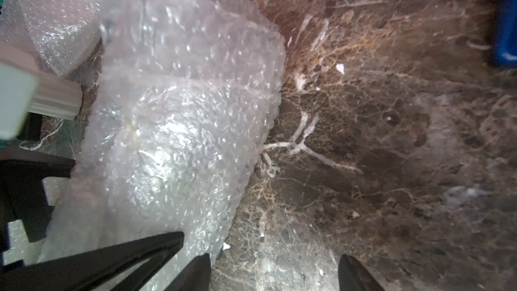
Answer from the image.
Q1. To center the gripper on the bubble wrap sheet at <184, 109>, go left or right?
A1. left

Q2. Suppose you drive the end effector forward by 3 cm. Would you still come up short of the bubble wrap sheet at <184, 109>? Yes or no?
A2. yes

